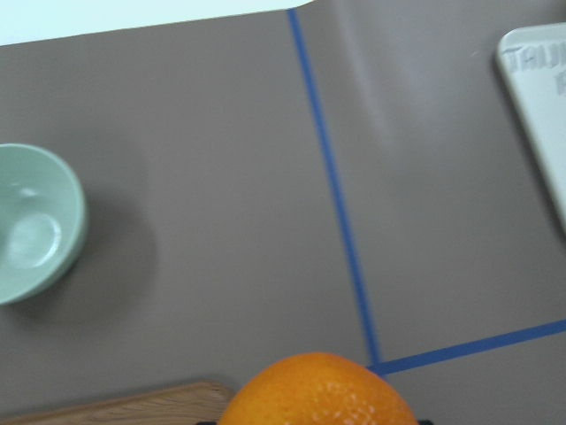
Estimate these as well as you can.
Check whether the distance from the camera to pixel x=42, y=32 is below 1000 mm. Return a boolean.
true
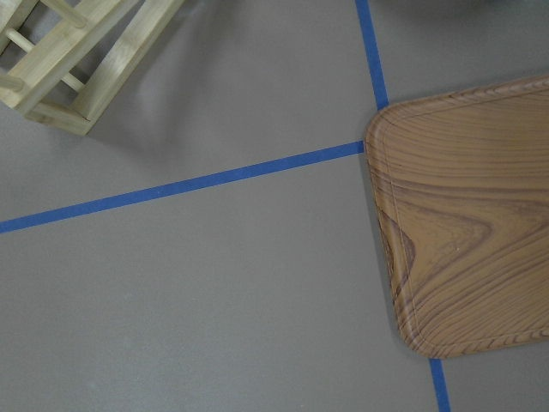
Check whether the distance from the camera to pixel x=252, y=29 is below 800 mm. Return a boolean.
true
